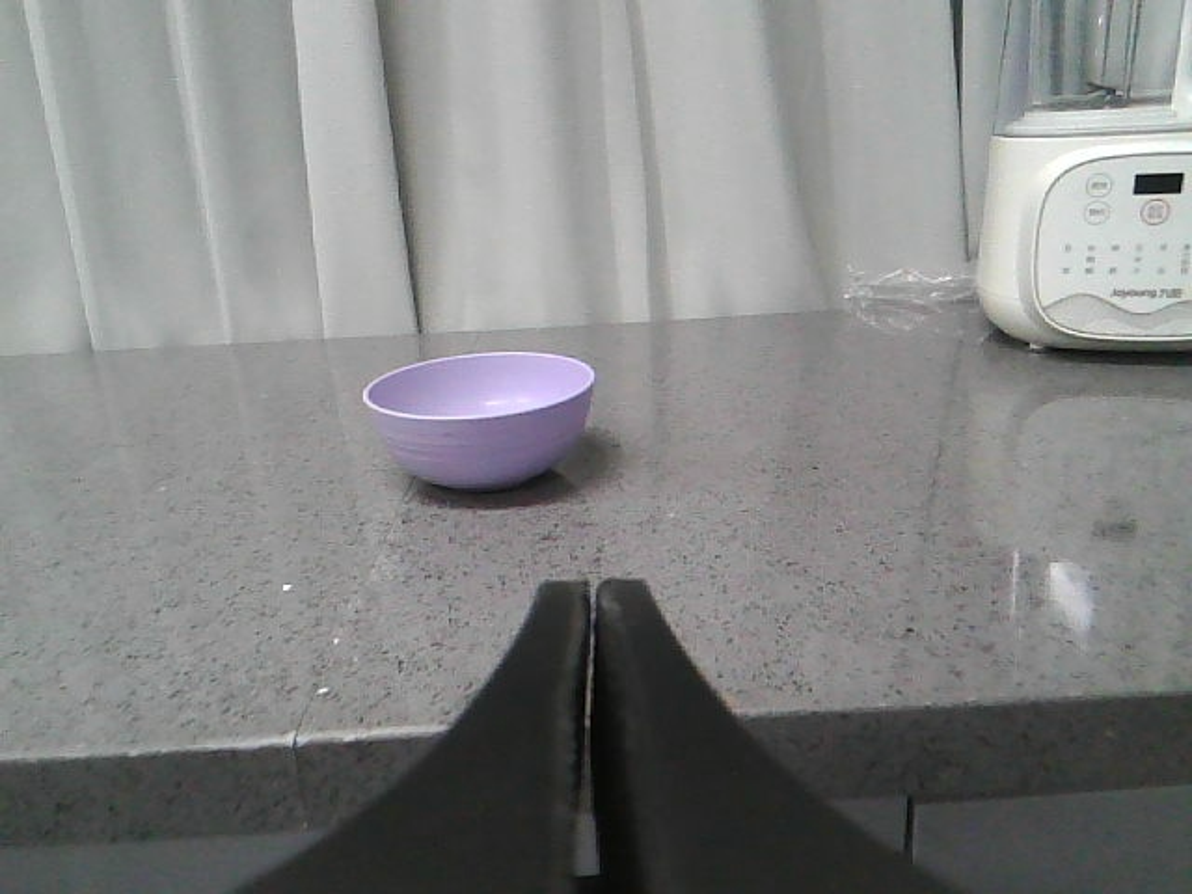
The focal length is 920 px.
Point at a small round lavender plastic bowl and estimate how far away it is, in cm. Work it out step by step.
Position in the image: (470, 419)
Opposite edges: (375, 420), (585, 420)
Span in pixels = 585 - 375 = 210 px
Actual span ~ 11.4 cm
Distance = focal length * actual span / span in pixels = 920 * 11.4 / 210 = 49.9 cm
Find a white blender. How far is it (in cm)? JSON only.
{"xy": [1086, 231], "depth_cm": 66.5}
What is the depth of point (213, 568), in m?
0.455
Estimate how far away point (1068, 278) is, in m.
0.678
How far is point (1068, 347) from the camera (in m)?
0.716
